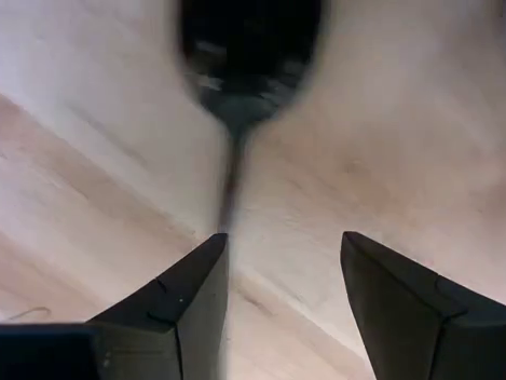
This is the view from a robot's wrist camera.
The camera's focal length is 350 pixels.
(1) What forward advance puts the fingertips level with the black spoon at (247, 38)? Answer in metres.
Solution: 0.023
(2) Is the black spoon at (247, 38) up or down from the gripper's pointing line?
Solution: up
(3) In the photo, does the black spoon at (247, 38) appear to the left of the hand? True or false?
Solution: true
